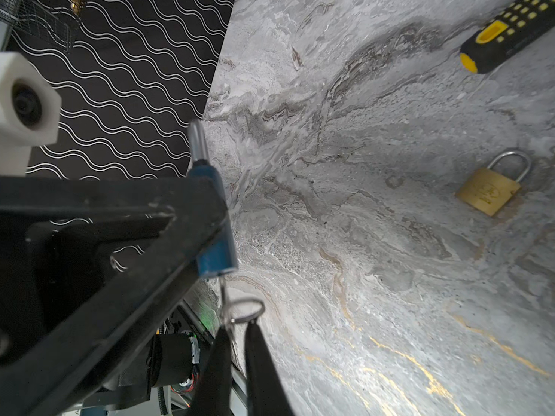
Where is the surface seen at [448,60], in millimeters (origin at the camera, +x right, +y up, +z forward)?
(143, 119, 233)

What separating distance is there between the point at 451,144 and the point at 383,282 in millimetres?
117

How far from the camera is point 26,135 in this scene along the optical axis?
0.097 m

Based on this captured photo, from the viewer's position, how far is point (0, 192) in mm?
56

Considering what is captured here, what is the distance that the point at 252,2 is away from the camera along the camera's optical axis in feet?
1.714

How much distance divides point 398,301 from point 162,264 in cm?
20.7

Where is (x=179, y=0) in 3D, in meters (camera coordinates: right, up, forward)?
(-0.244, 0.482, 0.566)

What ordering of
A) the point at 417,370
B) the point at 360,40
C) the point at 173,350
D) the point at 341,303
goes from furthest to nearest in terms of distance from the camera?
the point at 173,350 → the point at 360,40 → the point at 341,303 → the point at 417,370

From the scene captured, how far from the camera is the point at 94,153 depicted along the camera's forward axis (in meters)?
0.490

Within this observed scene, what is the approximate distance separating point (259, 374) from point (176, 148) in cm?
63.3

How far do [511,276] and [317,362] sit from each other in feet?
0.536

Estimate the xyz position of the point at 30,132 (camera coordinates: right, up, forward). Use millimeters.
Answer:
(-114, 32, 98)

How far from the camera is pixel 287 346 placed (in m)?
0.283

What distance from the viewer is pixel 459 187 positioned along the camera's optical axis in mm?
210

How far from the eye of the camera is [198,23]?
607 millimetres

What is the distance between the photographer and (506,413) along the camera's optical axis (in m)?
0.174

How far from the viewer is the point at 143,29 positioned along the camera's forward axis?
20.50 inches

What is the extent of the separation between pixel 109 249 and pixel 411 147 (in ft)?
0.800

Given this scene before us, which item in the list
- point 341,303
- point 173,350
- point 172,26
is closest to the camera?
point 341,303

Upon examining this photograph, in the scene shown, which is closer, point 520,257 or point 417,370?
point 520,257

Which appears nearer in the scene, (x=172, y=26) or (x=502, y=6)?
(x=502, y=6)

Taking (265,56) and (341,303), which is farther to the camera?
(265,56)

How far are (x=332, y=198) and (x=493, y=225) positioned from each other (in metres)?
0.126
